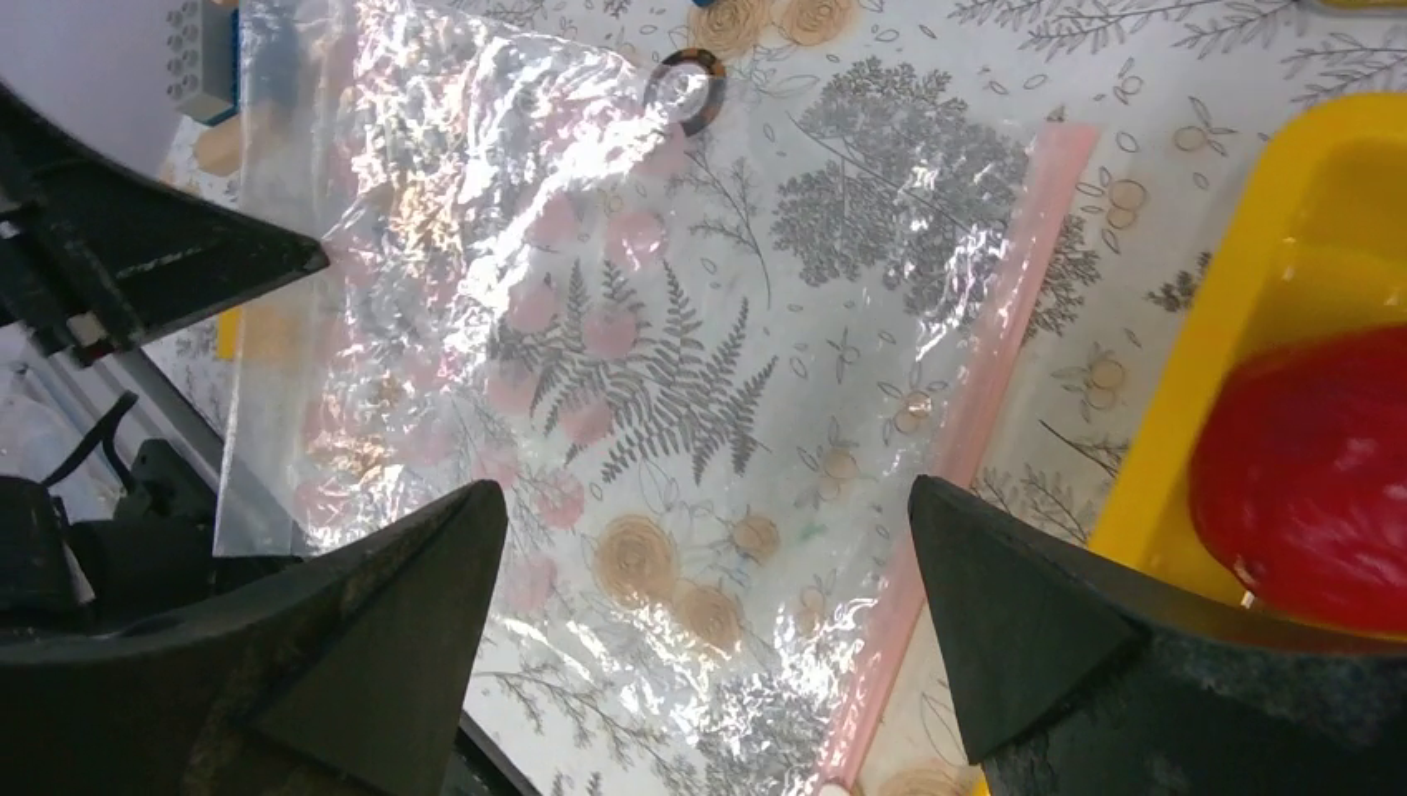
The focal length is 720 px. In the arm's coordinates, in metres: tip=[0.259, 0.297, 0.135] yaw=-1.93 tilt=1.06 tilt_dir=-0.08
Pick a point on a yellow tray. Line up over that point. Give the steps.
Yellow tray: at (1306, 274)
Spot straight below the gripper: (868, 493)
Gap right in the picture ≈ 0.133 m
Gap up in the picture ≈ 0.063 m
Picture right, in the arm's axes = (cos(yaw), sin(yaw)) = (cos(-1.93), sin(-1.93)) = (-0.352, -0.936)
Picture up, in the arm's axes = (-sin(yaw), cos(yaw)) = (0.936, -0.352)
Move = gap right · picture right + gap up · picture up = 0.133 · (-0.352, -0.936) + 0.063 · (0.936, -0.352) = (0.012, -0.147) m
New position = tip + move = (0.259, 0.297) + (0.012, -0.147) = (0.271, 0.150) m
Length of the move = √(0.012² + (-0.147)²) = 0.147 m
Lined up before moving (within 0.02 m)? 0.147 ≥ 0.02, so no
